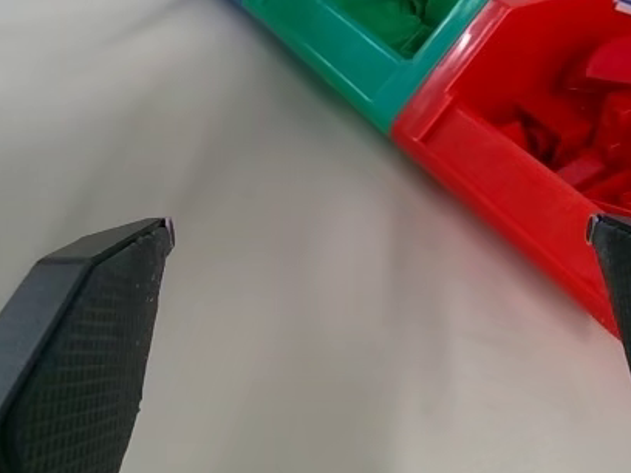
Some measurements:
### How far away does point (x=573, y=130) sit from the point where this was shot? A rough figure will do.
25 cm

### Tell me how much more distant point (x=302, y=37) is than point (x=419, y=328). A rough figure will do.
7 cm

### Give me the range from the camera to point (x=359, y=42). A rough figure will do.
25 cm

### What's the camera depth reading for point (x=306, y=334)? A rough figure will do.
20 cm

### For this image, determine the depth of point (x=439, y=167). A rough figure will do.
23 cm

### I'd like the distance from the camera to point (x=492, y=340). A rough figure will do.
20 cm

### Find the distance between point (x=492, y=340) and point (x=439, y=167). A rough figure will do.
7 cm

